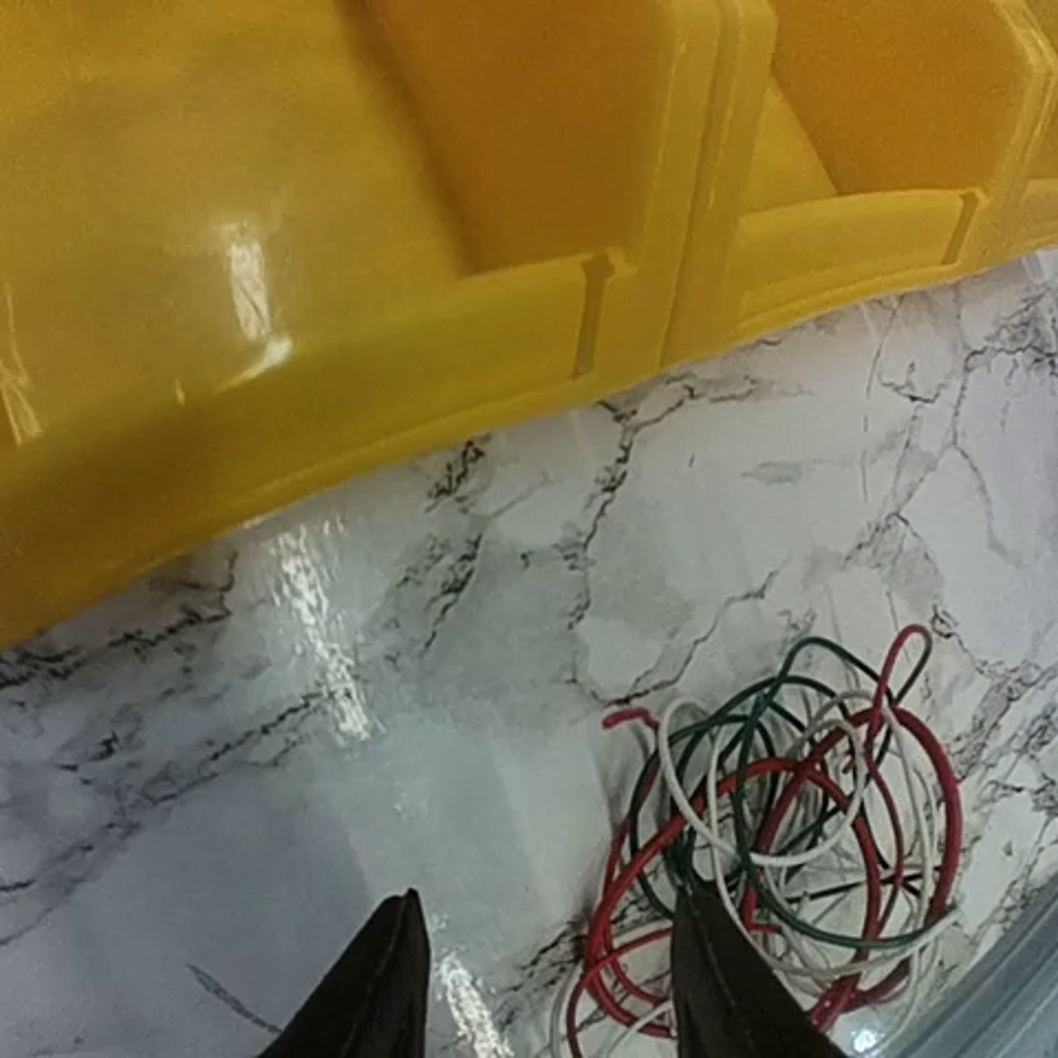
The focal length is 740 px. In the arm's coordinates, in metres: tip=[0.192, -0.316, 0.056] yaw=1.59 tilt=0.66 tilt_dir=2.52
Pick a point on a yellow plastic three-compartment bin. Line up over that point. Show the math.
Yellow plastic three-compartment bin: at (179, 263)
Going straight down, the gripper lands at: (445, 837)
Gap right in the image ≈ -0.054 m
Gap up in the image ≈ 0.110 m
Image right, in the arm's axes = (cos(yaw), sin(yaw)) = (cos(1.59), sin(1.59)) = (-0.019, 1.000)
Image up, in the arm's axes = (-sin(yaw), cos(yaw)) = (-1.000, -0.019)
Move = gap right × image right + gap up × image up = -0.054 × (-0.019, 1.000) + 0.110 × (-1.000, -0.019) = (-0.109, -0.056) m
New position = tip + move = (0.192, -0.316) + (-0.109, -0.056) = (0.083, -0.372) m
Distance to move = √((-0.109)² + (-0.056)²) = 0.123 m
Lined up before moving (within 0.02 m)? 0.123 ≥ 0.02, so no
